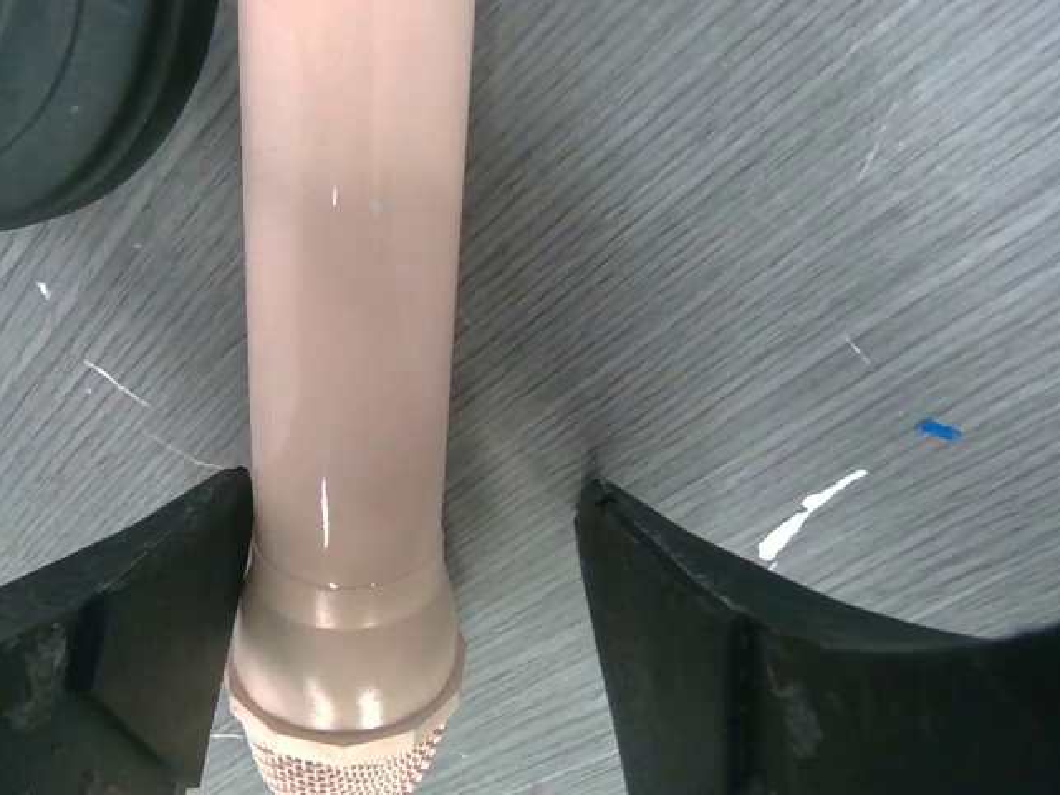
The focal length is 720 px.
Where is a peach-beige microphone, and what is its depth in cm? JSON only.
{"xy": [351, 249], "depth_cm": 10.1}
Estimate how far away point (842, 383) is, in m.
0.13
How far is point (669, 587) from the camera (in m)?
0.09
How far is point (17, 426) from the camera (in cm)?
17.0
